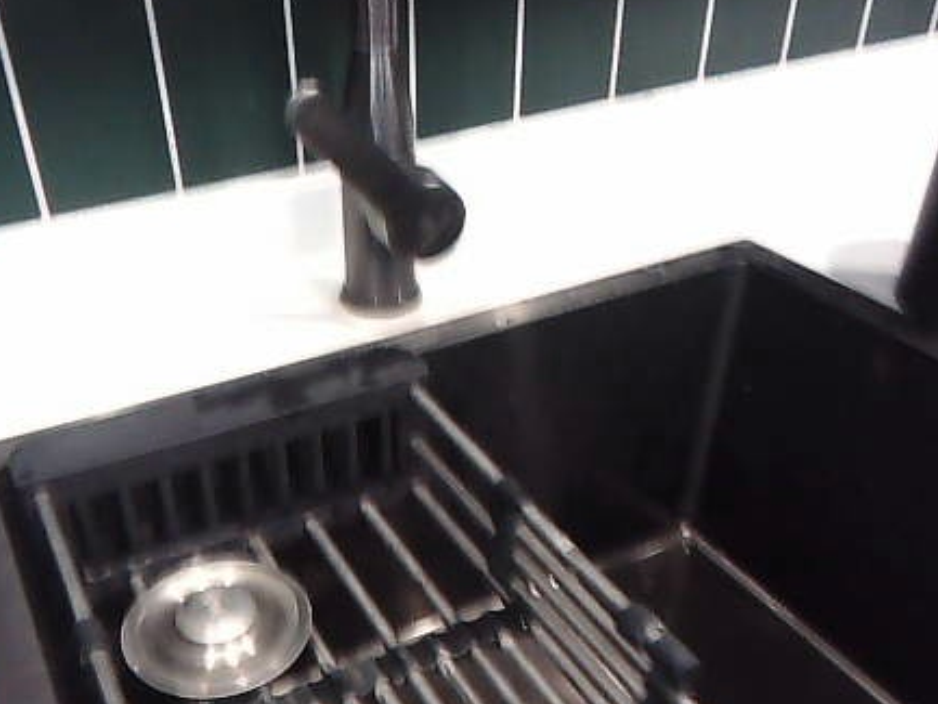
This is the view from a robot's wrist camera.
In a mirror-image copy of this picture, where would the round steel stopper lid be relative to the faucet: right or left?
(A) right
(B) left
Answer: (A) right
Counting pixel rows from the top of the image, which of the faucet or the round steel stopper lid has the higher row index?
(A) the faucet
(B) the round steel stopper lid
Answer: (B) the round steel stopper lid
Suppose a sheet of paper hides the photo's right half. Would most of the round steel stopper lid be hidden?
(A) no
(B) yes
Answer: (A) no
